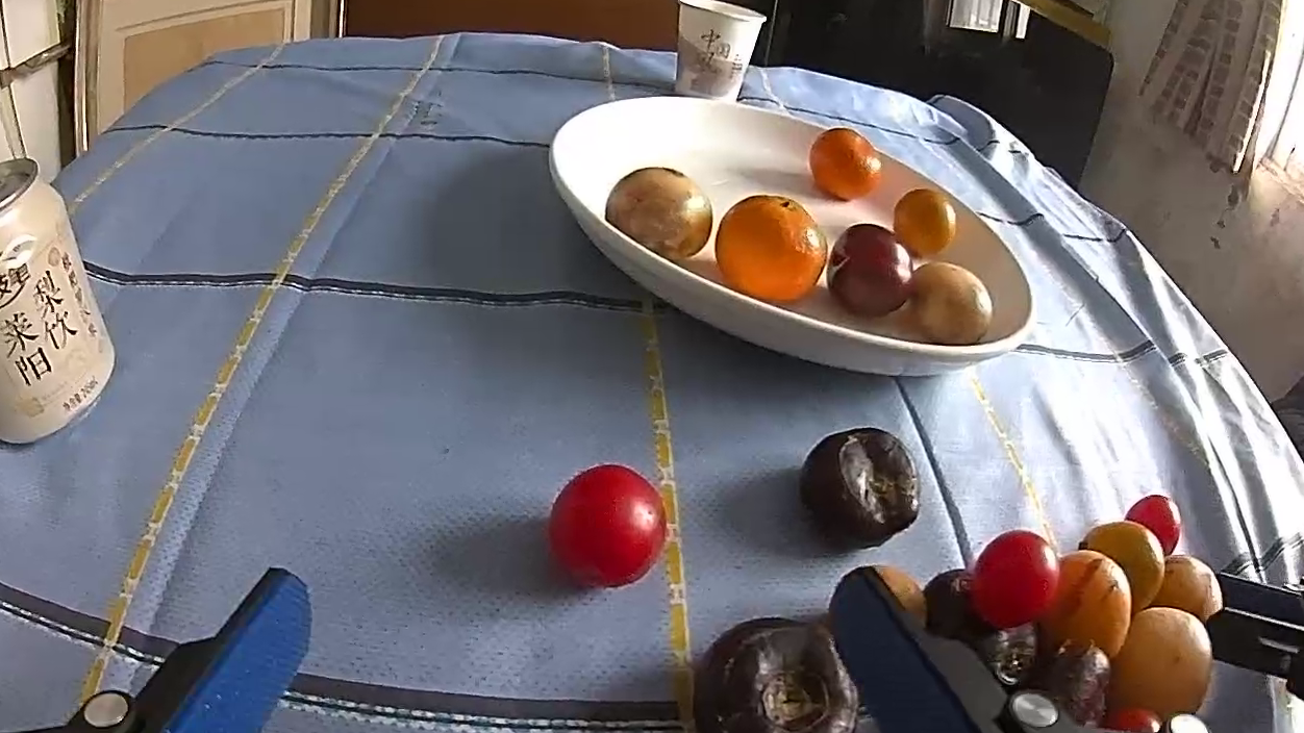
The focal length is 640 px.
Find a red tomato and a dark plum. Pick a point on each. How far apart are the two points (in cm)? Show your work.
Red tomato: at (607, 524), depth ≈ 15.8 cm
Dark plum: at (867, 270), depth ≈ 24.7 cm
Offset in the image plane ≈ 14.4 cm
Depth offset = 24.7 − 15.8 = 8.9 cm
Total distance = √(offset in the image plane² + depth offset²) = √(14.4² + 8.9²) = 16.9 cm
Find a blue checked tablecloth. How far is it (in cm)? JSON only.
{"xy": [373, 356], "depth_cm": 22.9}
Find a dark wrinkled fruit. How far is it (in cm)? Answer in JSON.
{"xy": [776, 701], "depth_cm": 13.2}
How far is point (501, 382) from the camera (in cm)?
22.5
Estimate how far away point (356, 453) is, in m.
0.197
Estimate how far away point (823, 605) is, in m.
0.173
